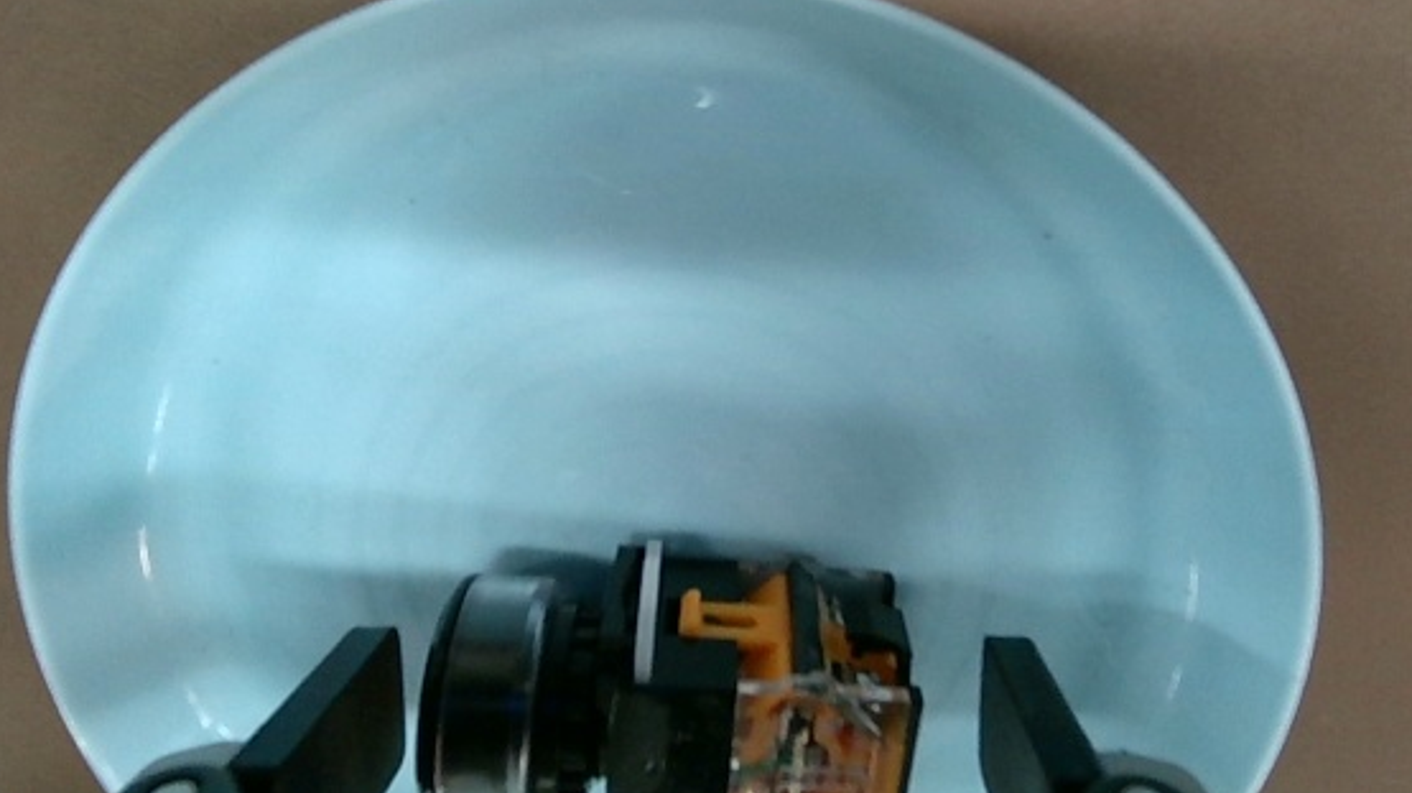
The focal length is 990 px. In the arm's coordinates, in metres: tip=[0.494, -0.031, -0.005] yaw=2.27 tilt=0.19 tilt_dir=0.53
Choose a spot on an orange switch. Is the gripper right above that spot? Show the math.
Orange switch: pixel (671, 715)
Where the gripper would land: (700, 659)
Gap right in the picture: about -0.001 m
Gap up in the picture: about 0.015 m (measured in the arm's xy plane; from this camera angle, the point appears below the landing spot)
Picture right, in the arm's axes = (cos(yaw), sin(yaw)) = (cos(2.27), sin(2.27)) = (-0.644, 0.765)
Picture up, in the arm's axes = (-sin(yaw), cos(yaw)) = (-0.765, -0.644)
Move = gap right * picture right + gap up * picture up = -0.001 * (-0.644, 0.765) + 0.015 * (-0.765, -0.644) = (-0.011, -0.010) m
New position = tip + move = (0.494, -0.031) + (-0.011, -0.010) = (0.483, -0.041) m
Distance to move = sqrt((-0.011)^2 + (-0.010)^2) = 0.015 m
Lined up (within 0.02 m)? 0.015 < 0.02, so yes
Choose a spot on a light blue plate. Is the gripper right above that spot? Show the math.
Light blue plate: pixel (656, 271)
Where the gripper would land: (700, 659)
Gap right in the picture: about -0.004 m
Gap up in the picture: about 0.067 m
Picture right, in the arm's axes = (cos(yaw), sin(yaw)) = (cos(2.27), sin(2.27)) = (-0.644, 0.765)
Picture up, in the arm's axes = (-sin(yaw), cos(yaw)) = (-0.765, -0.644)
Move = gap right * picture right + gap up * picture up = -0.004 * (-0.644, 0.765) + 0.067 * (-0.765, -0.644) = (-0.049, -0.046) m
New position = tip + move = (0.494, -0.031) + (-0.049, -0.046) = (0.445, -0.077) m
Distance to move = sqrt((-0.049)^2 + (-0.046)^2) = 0.067 m
Lined up (within 0.02 m)? 0.067 >= 0.02, so no
